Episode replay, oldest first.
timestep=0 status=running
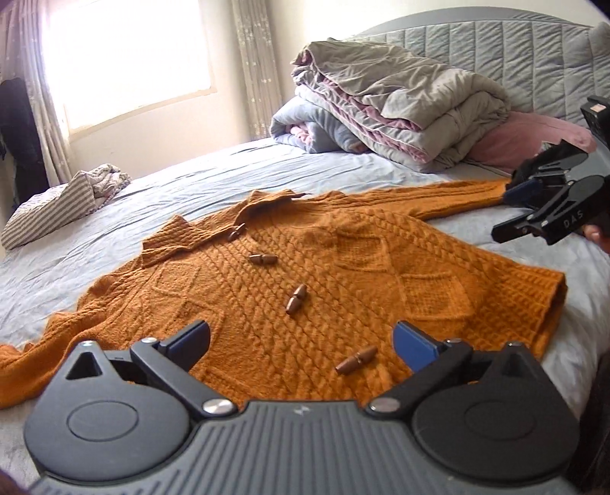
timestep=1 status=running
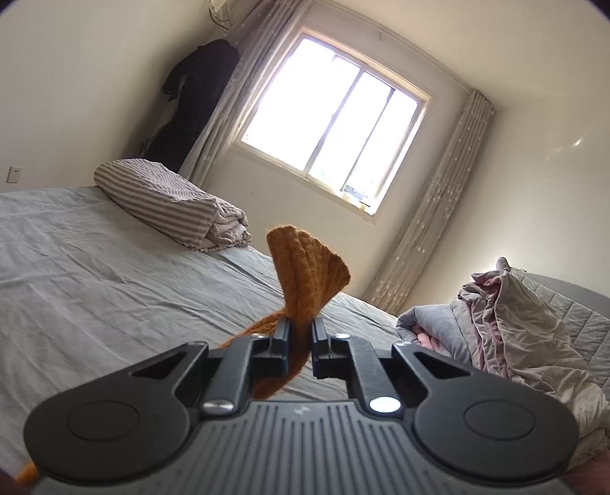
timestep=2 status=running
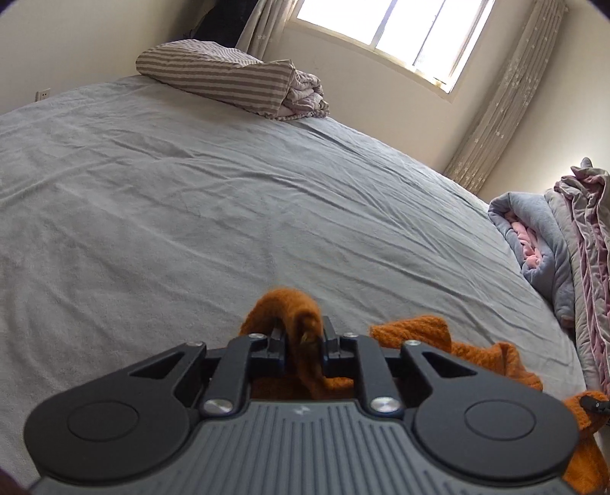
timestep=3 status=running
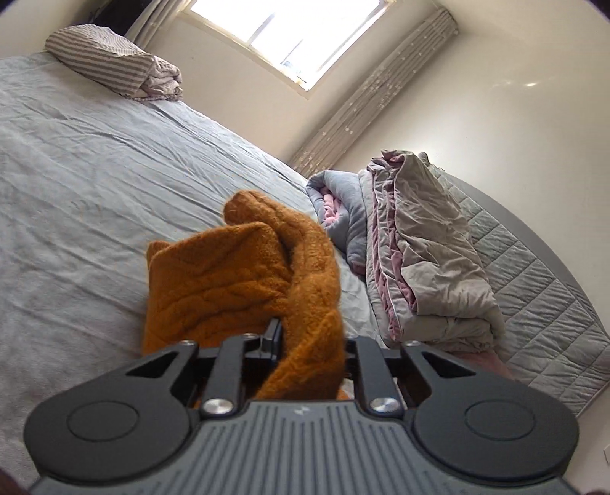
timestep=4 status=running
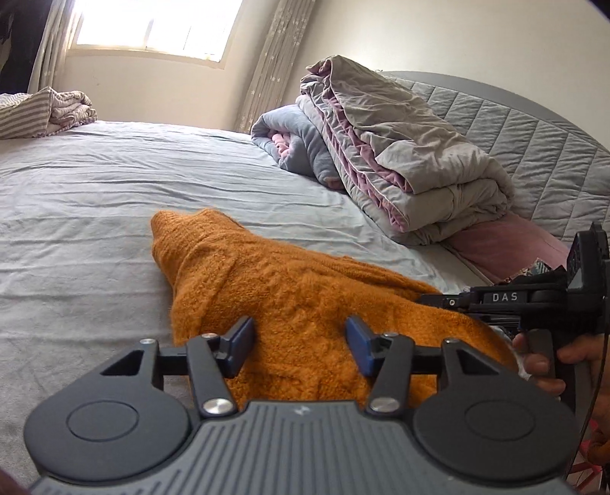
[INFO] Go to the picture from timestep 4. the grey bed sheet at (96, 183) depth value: 17.2 in
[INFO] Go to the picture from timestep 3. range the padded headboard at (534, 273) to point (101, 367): 55.0 in
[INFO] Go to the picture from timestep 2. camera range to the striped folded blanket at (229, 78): 25.4 in
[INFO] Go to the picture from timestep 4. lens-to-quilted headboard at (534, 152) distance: 29.1 in
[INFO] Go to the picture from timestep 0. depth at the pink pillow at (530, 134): 21.9 in
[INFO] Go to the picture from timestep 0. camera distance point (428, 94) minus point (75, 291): 8.9 in
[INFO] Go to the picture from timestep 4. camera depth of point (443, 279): 20.6 in
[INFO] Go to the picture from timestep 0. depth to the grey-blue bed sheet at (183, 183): 37.3 in
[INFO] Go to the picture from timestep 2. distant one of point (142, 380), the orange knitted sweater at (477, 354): The orange knitted sweater at (477, 354)
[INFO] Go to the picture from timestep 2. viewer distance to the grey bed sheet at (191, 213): 12.0 in
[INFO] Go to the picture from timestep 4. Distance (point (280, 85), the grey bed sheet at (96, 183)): 85.1 in
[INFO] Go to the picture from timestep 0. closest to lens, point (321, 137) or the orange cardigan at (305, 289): The orange cardigan at (305, 289)
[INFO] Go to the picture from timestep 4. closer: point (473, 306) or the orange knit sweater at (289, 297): The orange knit sweater at (289, 297)
